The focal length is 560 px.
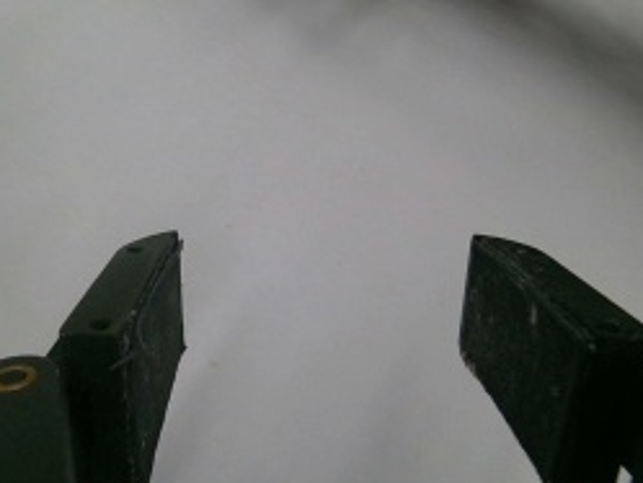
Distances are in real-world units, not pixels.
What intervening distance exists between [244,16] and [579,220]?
0.590ft

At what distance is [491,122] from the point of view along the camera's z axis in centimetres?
28.1

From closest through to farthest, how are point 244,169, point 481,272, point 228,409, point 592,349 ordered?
point 592,349, point 481,272, point 228,409, point 244,169

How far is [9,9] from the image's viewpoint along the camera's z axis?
20.4cm

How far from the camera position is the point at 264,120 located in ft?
0.746

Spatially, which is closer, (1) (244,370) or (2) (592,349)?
(2) (592,349)

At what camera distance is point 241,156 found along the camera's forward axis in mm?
215

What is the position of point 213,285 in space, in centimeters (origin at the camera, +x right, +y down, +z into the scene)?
(-3.7, 1.5, 18.6)

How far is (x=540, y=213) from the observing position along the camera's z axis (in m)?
0.266

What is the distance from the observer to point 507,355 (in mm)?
93

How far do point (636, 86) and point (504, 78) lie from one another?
9.7cm

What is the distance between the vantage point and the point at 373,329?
0.664ft

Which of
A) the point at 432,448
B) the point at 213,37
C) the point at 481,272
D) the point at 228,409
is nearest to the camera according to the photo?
the point at 481,272

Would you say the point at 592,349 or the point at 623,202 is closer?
the point at 592,349

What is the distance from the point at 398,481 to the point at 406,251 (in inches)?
3.40

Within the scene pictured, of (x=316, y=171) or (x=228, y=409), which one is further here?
(x=316, y=171)

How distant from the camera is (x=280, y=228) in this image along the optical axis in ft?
0.677

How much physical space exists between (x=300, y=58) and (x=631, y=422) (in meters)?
0.210

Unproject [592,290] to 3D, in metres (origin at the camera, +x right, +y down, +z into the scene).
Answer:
(0.040, 0.007, 0.087)

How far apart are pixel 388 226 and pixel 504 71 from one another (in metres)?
0.131

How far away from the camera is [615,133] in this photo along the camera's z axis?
0.315 metres

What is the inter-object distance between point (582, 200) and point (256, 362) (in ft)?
0.611

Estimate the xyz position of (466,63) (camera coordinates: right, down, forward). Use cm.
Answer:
(7.2, -9.0, 29.5)
